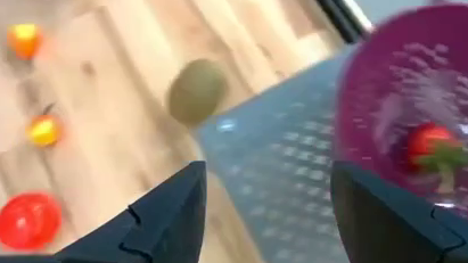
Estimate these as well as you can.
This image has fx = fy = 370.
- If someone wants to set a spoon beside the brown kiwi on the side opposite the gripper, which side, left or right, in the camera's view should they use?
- left
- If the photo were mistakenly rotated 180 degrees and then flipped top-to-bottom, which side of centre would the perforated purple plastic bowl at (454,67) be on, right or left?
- left
